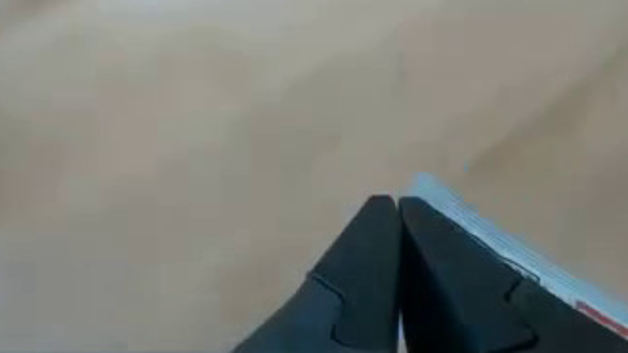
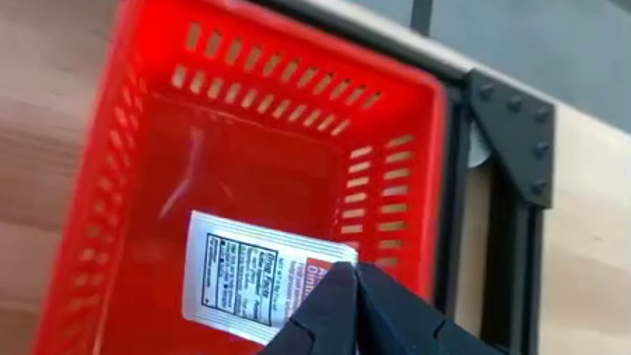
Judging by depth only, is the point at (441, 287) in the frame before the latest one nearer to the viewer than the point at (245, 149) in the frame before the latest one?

yes

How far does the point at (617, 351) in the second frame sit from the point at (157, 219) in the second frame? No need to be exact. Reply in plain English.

27 cm

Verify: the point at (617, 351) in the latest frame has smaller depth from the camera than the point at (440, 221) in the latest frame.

no

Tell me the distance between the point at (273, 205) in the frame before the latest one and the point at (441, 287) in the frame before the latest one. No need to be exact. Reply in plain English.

14 cm or so.

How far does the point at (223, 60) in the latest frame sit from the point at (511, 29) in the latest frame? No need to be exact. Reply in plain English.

Estimated: 147 cm.

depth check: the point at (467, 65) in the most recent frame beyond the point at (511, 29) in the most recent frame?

no

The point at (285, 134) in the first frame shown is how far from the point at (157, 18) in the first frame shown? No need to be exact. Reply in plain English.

The distance is about 7 cm.

